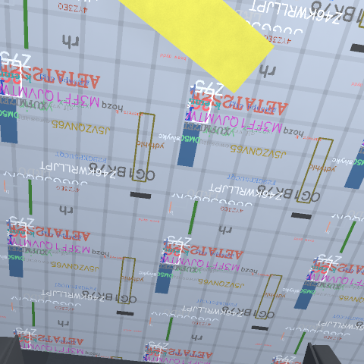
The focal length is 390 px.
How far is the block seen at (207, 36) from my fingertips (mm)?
283 mm
